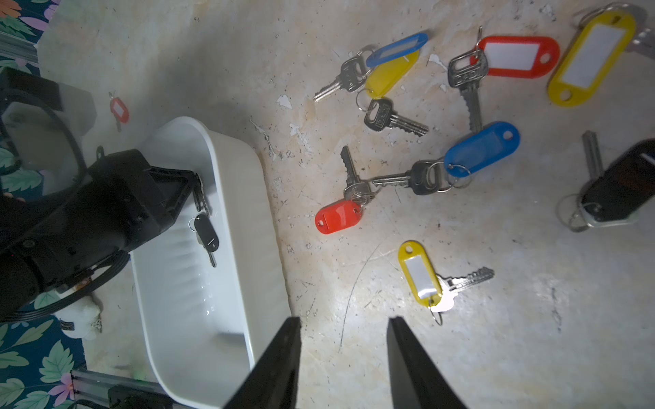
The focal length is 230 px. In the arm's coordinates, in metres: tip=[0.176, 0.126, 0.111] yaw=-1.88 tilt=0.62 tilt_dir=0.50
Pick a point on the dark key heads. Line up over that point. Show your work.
Dark key heads: pixel (380, 115)
Going straight down, the gripper lands at: (394, 261)
Gap right in the picture ≈ -0.014 m
Gap up in the picture ≈ 0.112 m
Picture right, in the arm's axes = (cos(yaw), sin(yaw)) = (cos(-1.88), sin(-1.88)) = (-0.304, -0.953)
Picture up, in the arm's axes = (-sin(yaw), cos(yaw)) = (0.953, -0.304)
Move = gap right * picture right + gap up * picture up = -0.014 * (-0.304, -0.953) + 0.112 * (0.953, -0.304) = (0.111, -0.021) m
Goal = tip + move = (0.176, 0.126) + (0.111, -0.021) = (0.287, 0.105) m
Length of the move = sqrt(0.111^2 + (-0.021)^2) = 0.113 m
Lined up to begin with (within 0.02 m)? 0.113 >= 0.02, so no
